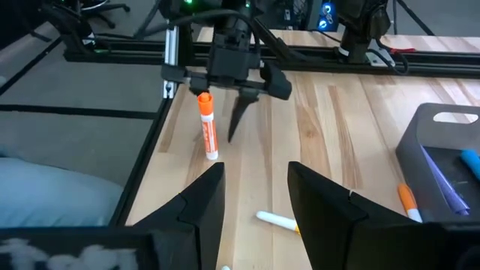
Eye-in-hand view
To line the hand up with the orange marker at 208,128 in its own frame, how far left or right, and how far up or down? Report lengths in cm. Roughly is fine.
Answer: Left: 5 centimeters and down: 5 centimeters.
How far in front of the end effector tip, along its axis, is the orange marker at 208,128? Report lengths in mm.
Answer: 207 millimeters.
